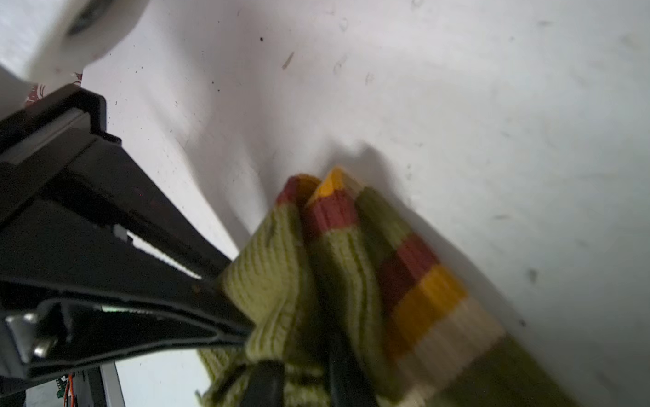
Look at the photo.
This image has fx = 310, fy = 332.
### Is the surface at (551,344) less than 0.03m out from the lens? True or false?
False.

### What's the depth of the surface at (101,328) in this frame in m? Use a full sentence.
From the viewpoint of this photo, the surface at (101,328) is 0.112m away.

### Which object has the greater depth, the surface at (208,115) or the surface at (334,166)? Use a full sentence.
Between the surface at (208,115) and the surface at (334,166), the one lying at greater depth is the surface at (208,115).

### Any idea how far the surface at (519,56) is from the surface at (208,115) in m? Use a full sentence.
The distance separating the surface at (519,56) and the surface at (208,115) is roughly 0.145m.

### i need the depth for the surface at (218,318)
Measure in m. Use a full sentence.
The image puts the surface at (218,318) at a depth of 0.102m.

